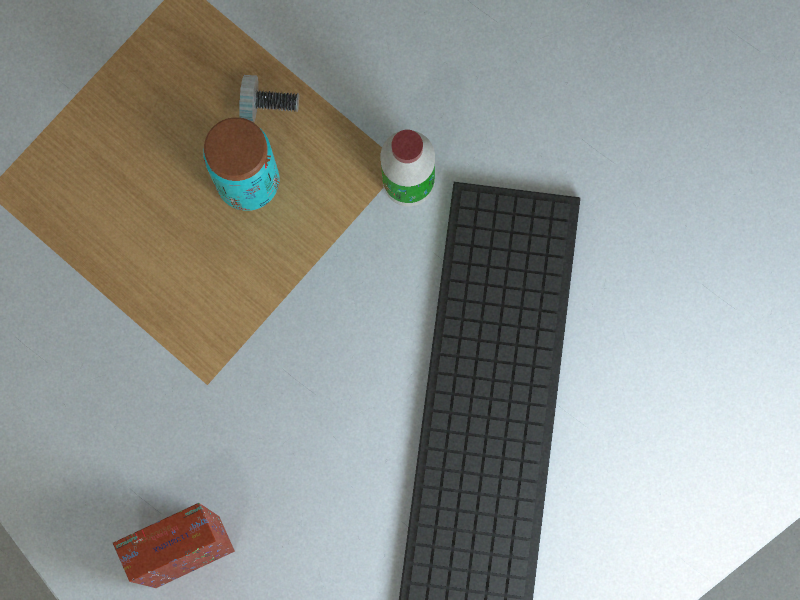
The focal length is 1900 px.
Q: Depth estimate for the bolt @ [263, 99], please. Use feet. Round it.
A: 6 ft.
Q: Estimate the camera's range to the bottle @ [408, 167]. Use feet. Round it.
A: 6 ft.
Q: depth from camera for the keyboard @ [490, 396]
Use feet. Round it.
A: 6 ft.
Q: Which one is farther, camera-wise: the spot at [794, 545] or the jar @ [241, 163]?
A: The spot at [794, 545].
